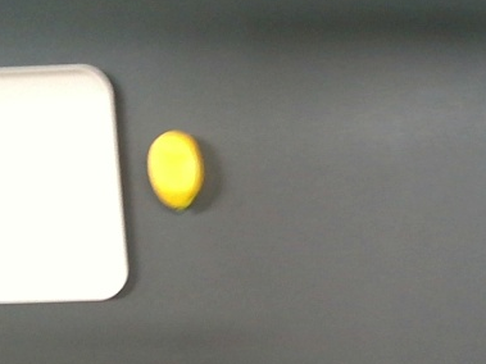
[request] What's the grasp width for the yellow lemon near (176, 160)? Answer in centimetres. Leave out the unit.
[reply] 6.0
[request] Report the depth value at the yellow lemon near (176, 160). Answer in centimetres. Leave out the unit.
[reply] 53.8
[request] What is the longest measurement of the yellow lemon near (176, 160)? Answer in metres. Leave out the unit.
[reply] 0.086
